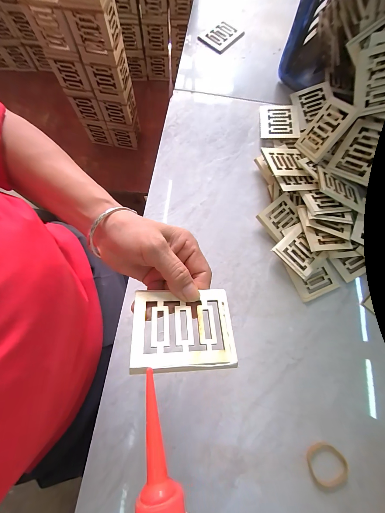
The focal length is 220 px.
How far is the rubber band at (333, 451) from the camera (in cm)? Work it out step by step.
Opposite edges: (327, 443), (327, 490)
Physical size ≈ 6.1 cm
Apparent size = 490 - 443 = 47 px
Distance = focal length × physical size / apparent size = 220 × 6.1 / 47 = 28.6 cm
